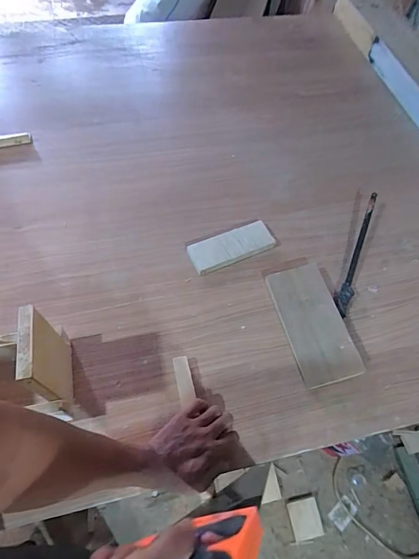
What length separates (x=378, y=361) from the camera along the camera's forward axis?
0.611 meters

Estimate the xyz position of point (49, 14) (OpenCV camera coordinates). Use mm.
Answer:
(-999, -1650, 2267)

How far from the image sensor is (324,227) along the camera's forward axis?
2.435 feet

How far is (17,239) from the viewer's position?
0.690 m

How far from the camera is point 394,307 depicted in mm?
663

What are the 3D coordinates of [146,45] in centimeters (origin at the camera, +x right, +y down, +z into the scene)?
(-17.5, -64.5, 100.5)

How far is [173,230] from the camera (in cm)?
72.5

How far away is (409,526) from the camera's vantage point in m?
1.100

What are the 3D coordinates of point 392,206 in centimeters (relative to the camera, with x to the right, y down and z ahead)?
(38.8, -15.4, 77.1)

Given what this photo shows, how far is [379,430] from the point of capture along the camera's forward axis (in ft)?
1.821

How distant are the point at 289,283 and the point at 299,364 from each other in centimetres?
13.9

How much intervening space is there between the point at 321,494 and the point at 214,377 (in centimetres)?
83.8

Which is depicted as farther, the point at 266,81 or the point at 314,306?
the point at 266,81

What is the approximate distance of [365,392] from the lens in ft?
1.896

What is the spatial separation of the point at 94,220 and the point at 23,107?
0.409 m

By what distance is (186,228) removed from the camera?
2.394 feet

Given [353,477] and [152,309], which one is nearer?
[152,309]

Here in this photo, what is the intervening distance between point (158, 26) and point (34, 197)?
2.191 ft

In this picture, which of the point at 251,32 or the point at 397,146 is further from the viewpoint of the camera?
the point at 251,32

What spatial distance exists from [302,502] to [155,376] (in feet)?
2.801

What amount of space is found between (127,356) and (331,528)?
0.940 m

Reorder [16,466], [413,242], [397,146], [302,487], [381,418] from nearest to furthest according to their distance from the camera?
[16,466] < [381,418] < [413,242] < [397,146] < [302,487]

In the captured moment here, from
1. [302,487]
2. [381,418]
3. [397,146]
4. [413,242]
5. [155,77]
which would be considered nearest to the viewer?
[381,418]
